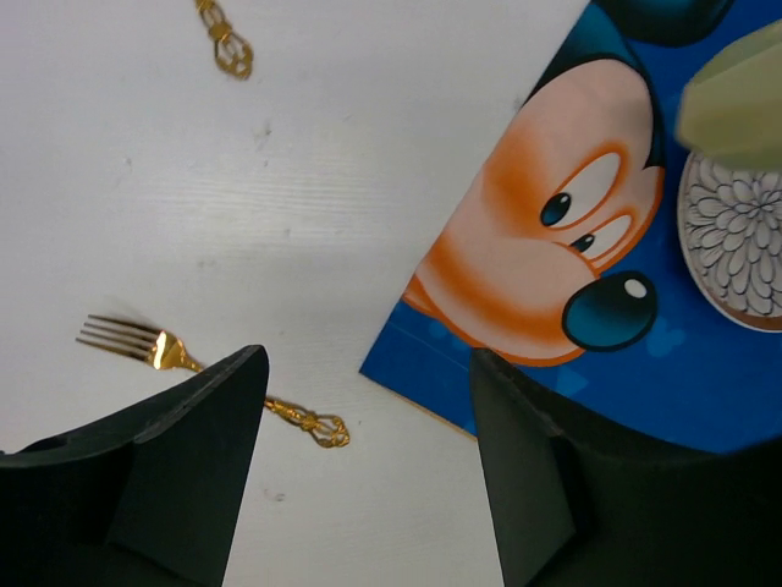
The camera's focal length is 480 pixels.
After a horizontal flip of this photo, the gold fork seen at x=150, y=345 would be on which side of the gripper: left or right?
right
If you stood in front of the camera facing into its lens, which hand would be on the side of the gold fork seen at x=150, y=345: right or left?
right
